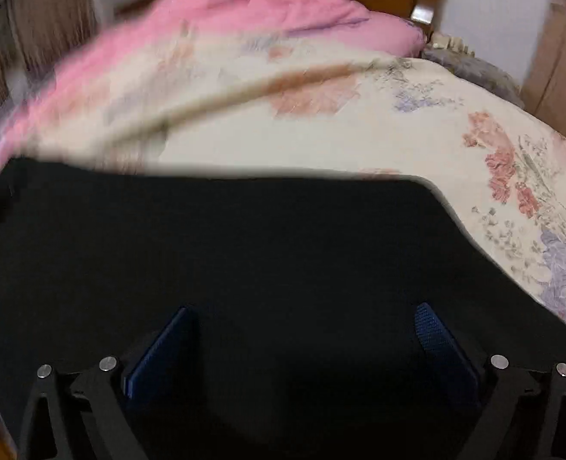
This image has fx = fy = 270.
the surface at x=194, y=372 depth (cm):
9.4
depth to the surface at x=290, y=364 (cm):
9.3
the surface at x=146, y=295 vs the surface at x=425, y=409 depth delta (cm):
4.3
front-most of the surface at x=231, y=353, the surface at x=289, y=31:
surface at x=231, y=353
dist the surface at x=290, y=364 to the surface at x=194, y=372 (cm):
4.1
